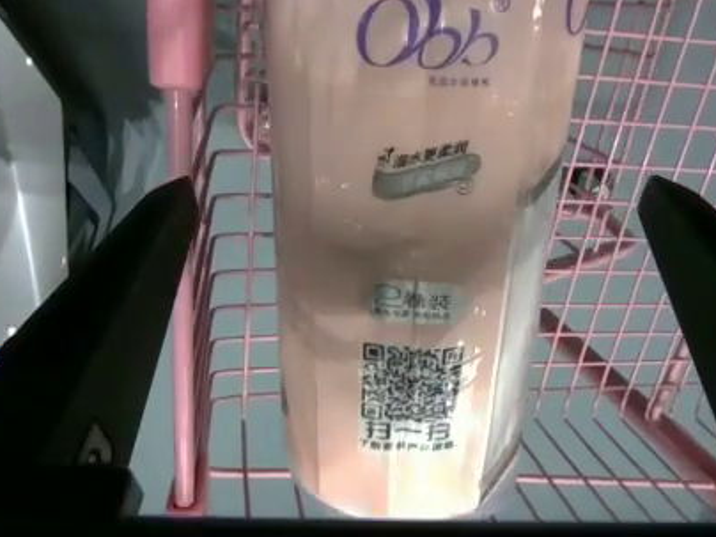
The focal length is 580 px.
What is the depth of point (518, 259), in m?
0.14
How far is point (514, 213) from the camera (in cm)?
13.7
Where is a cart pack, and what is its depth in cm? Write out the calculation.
Position in the image: (408, 254)
Endpoints: (275, 209), (550, 209)
Size in pixels = 550 - 275 = 275 px
Actual size ≈ 7.0 cm
Distance = focal length * actual size / size in pixels = 580 * 7.0 / 275 = 14.8 cm
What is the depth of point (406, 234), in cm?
13.5
